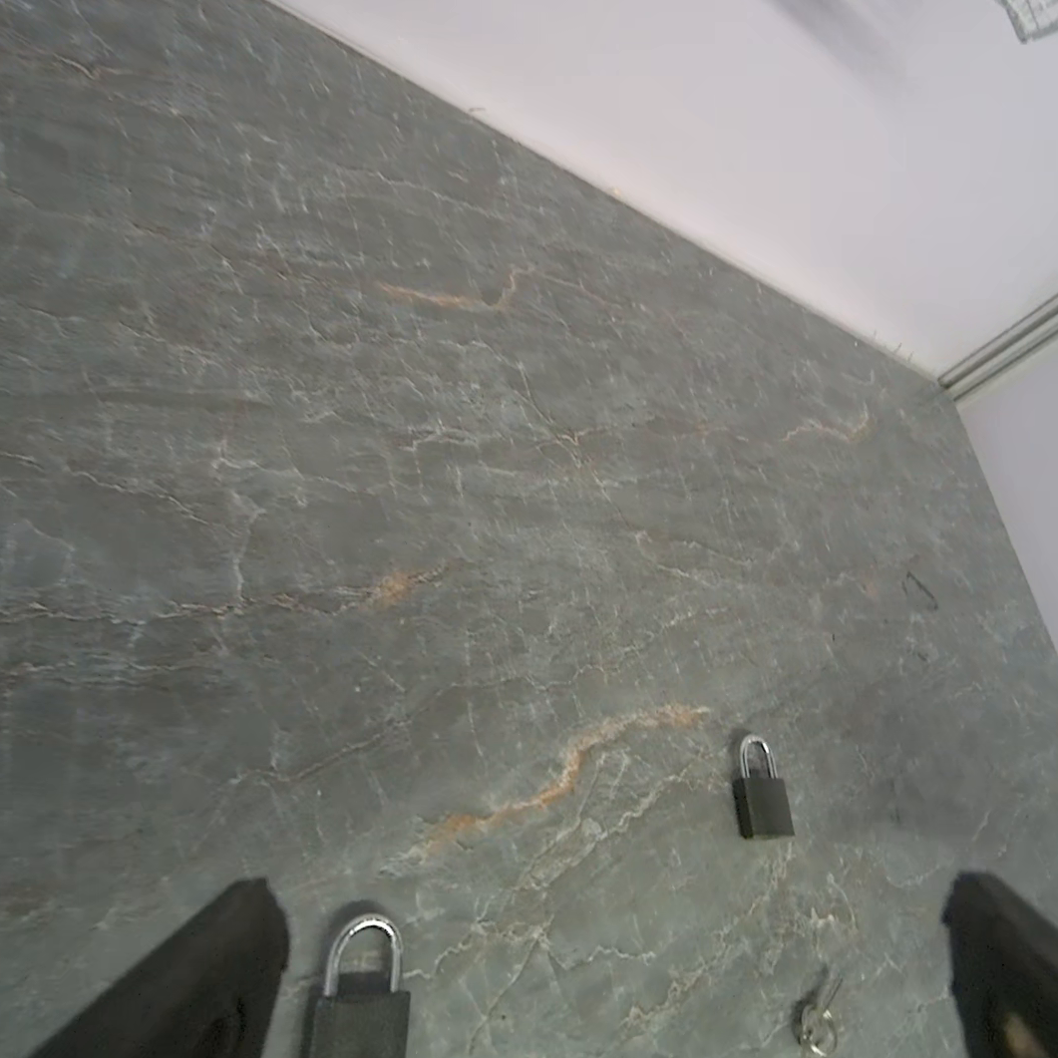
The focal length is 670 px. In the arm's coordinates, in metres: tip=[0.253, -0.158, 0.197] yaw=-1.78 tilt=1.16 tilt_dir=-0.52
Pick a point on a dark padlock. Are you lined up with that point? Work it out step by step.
Dark padlock: at (358, 1030)
Going straight down, the gripper lands at: (270, 985)
Offset right in the image ~ 0.028 m
Offset up in the image ~ -0.011 m
Image right, in the arm's axes = (cos(yaw), sin(yaw)) = (cos(-1.78), sin(-1.78)) = (-0.208, -0.978)
Image up, in the arm's axes = (-sin(yaw), cos(yaw)) = (0.978, -0.208)
Move = offset right * image right + offset up * image up = 0.028 * (-0.208, -0.978) + (-0.011) * (0.978, -0.208) = (-0.017, -0.025) m
New position = tip + move = (0.253, -0.158) + (-0.017, -0.025) = (0.236, -0.183) m
Length of the move = sqrt((-0.017)**2 + (-0.025)**2) = 0.030 m
Lined up (within 0.02 m)? 0.030 >= 0.02, so no
